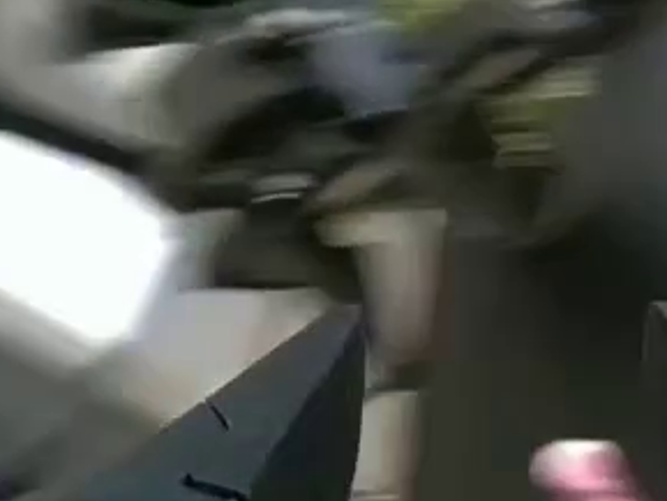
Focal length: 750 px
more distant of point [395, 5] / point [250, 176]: point [395, 5]
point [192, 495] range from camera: 2.4 inches
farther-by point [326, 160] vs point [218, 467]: 8.9 inches
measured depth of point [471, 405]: 18.8 inches
